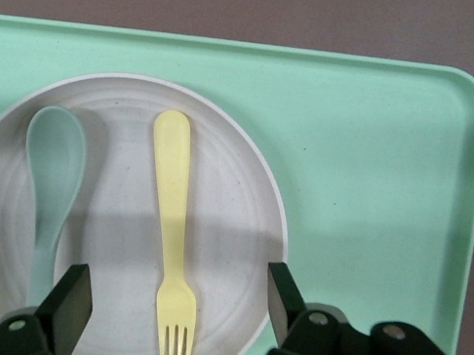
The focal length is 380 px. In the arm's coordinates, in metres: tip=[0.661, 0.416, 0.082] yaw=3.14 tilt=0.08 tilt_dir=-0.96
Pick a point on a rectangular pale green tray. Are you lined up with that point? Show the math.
Rectangular pale green tray: at (374, 146)
Spot straight below the gripper: (191, 225)
Error right in the image ≈ 0.116 m
Error up in the image ≈ 0.049 m
Image right, in the arm's axes = (cos(yaw), sin(yaw)) = (cos(3.14), sin(3.14)) = (-1.000, 0.002)
Image up, in the arm's axes = (-sin(yaw), cos(yaw)) = (-0.002, -1.000)
Move = error right · image right + error up · image up = 0.116 · (-1.000, 0.002) + 0.049 · (-0.002, -1.000) = (-0.116, -0.049) m
Goal = tip + move = (0.661, 0.416) + (-0.116, -0.049) = (0.545, 0.367) m
Distance to move = √((-0.116)² + (-0.049)²) = 0.126 m
Lined up (within 0.02 m)? 0.126 ≥ 0.02, so no
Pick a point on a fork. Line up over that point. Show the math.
Fork: at (177, 305)
Spot straight below the gripper: (191, 225)
Error right in the image ≈ -0.010 m
Error up in the image ≈ -0.049 m
Image right, in the arm's axes = (cos(yaw), sin(yaw)) = (cos(3.14), sin(3.14)) = (-1.000, 0.002)
Image up, in the arm's axes = (-sin(yaw), cos(yaw)) = (-0.002, -1.000)
Move = error right · image right + error up · image up = -0.010 · (-1.000, 0.002) + (-0.049) · (-0.002, -1.000) = (0.010, 0.049) m
Goal = tip + move = (0.661, 0.416) + (0.010, 0.049) = (0.671, 0.465) m
Distance to move = √(0.010² + 0.049²) = 0.050 m
Lined up before moving (within 0.02 m)? 0.050 ≥ 0.02, so no
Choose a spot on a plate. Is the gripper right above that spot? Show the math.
Plate: at (235, 213)
Spot straight below the gripper: (191, 225)
Error right in the image ≈ 0.028 m
Error up in the image ≈ 0.008 m
Image right, in the arm's axes = (cos(yaw), sin(yaw)) = (cos(3.14), sin(3.14)) = (-1.000, 0.002)
Image up, in the arm's axes = (-sin(yaw), cos(yaw)) = (-0.002, -1.000)
Move = error right · image right + error up · image up = 0.028 · (-1.000, 0.002) + 0.008 · (-0.002, -1.000) = (-0.028, -0.008) m
Goal = tip + move = (0.661, 0.416) + (-0.028, -0.008) = (0.633, 0.408) m
Distance to move = √((-0.028)² + (-0.008)²) = 0.029 m
Lined up (within 0.02 m)? 0.029 ≥ 0.02, so no
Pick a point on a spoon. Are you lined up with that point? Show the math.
Spoon: at (56, 135)
Spot straight below the gripper: (191, 225)
Error right in the image ≈ -0.078 m
Error up in the image ≈ 0.060 m
Image right, in the arm's axes = (cos(yaw), sin(yaw)) = (cos(3.14), sin(3.14)) = (-1.000, 0.002)
Image up, in the arm's axes = (-sin(yaw), cos(yaw)) = (-0.002, -1.000)
Move = error right · image right + error up · image up = -0.078 · (-1.000, 0.002) + 0.060 · (-0.002, -1.000) = (0.078, -0.060) m
Goal = tip + move = (0.661, 0.416) + (0.078, -0.060) = (0.739, 0.356) m
Distance to move = √(0.078² + (-0.060)²) = 0.098 m
Lined up (within 0.02 m)? 0.098 ≥ 0.02, so no
